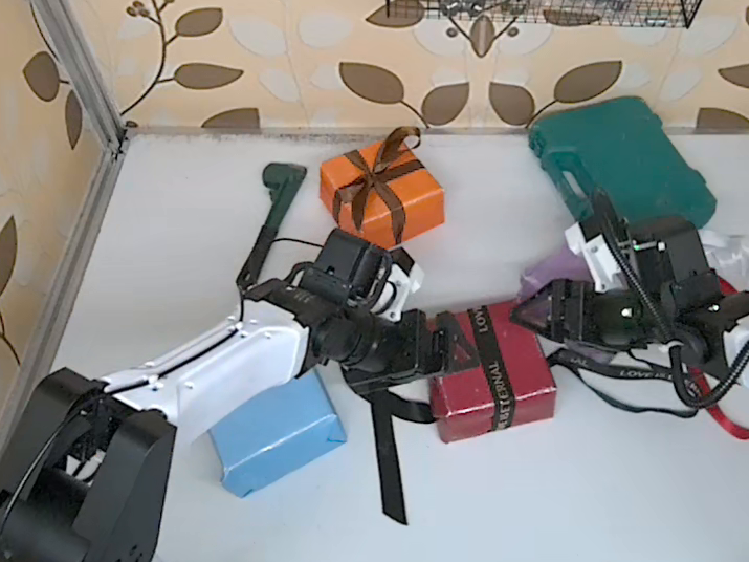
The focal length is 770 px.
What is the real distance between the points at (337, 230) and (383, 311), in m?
0.126
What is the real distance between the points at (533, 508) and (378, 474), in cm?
17.9
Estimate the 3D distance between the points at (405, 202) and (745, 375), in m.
0.518
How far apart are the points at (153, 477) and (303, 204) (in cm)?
70.9
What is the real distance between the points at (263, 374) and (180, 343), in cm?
7.0
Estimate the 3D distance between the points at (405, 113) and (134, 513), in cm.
86.1
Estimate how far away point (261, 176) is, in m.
1.155
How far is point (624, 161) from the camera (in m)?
1.133
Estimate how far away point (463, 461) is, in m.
0.893
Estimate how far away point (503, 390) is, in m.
0.867
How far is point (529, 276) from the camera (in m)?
0.969
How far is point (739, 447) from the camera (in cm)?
90.3
